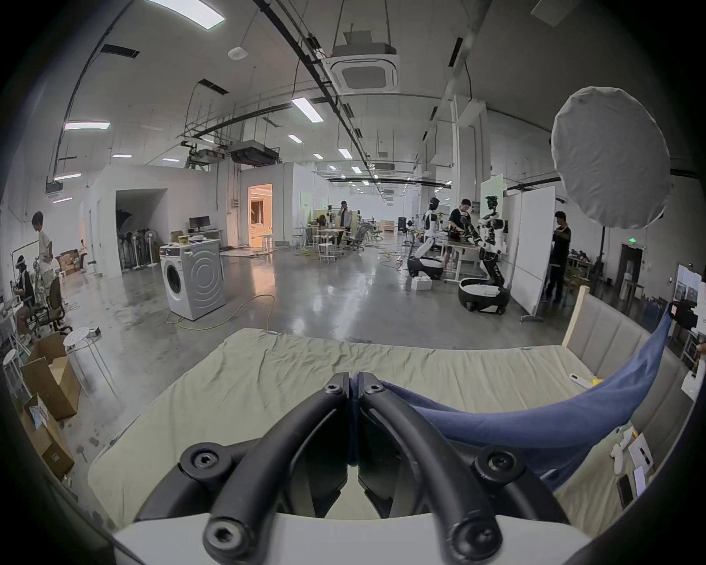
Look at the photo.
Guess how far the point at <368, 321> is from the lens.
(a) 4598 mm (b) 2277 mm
b
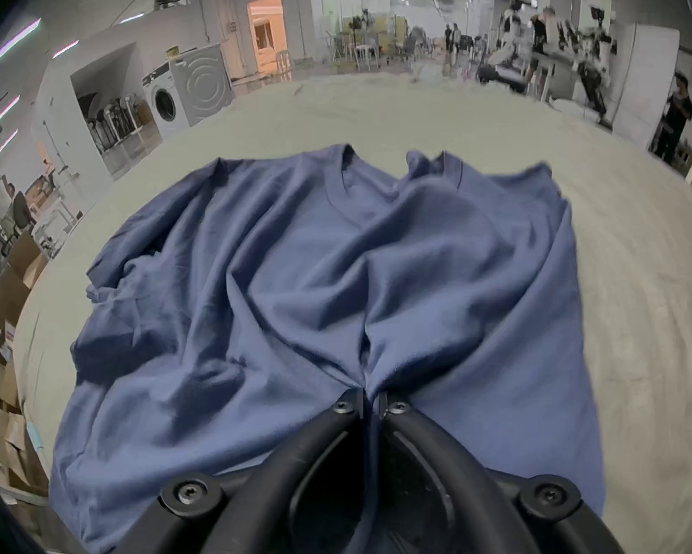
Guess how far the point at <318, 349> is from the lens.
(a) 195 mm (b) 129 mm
b
